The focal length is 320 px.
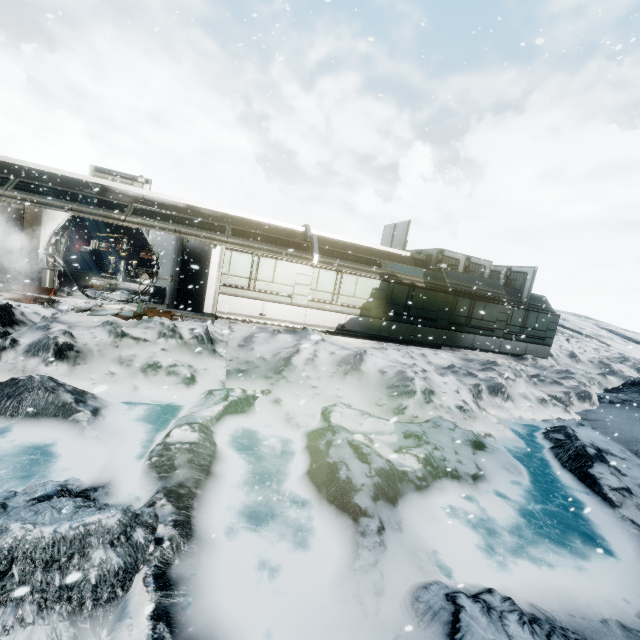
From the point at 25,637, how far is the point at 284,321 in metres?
11.2

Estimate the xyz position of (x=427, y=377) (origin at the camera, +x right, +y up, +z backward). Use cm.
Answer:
(344, -184, -1025)

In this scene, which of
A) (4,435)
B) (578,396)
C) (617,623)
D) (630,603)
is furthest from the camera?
(578,396)

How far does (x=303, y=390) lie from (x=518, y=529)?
17.4 ft

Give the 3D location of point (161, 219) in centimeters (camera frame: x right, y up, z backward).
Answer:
(-783, 496, -1580)

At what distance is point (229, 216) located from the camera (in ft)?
48.2

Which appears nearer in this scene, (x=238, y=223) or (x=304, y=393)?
(x=304, y=393)

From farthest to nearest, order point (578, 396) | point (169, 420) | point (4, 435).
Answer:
point (578, 396), point (169, 420), point (4, 435)

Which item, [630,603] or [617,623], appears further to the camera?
[630,603]

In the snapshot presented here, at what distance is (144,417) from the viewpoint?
6664 millimetres

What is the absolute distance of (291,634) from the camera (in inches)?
126

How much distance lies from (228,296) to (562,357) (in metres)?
20.6

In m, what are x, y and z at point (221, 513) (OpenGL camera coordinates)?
(-1.39, -2.74, -4.52)

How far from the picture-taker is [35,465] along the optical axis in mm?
4906

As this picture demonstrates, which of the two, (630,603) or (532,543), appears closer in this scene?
(630,603)

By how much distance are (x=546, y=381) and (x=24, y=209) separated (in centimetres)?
2053

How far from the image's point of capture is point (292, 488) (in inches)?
209

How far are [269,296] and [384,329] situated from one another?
5.54 metres

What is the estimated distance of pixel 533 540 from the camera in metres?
5.36

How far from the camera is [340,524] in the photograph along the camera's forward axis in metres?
4.57

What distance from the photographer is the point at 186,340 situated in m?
9.32

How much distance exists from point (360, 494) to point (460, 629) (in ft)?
6.39

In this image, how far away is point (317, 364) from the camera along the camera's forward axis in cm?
995
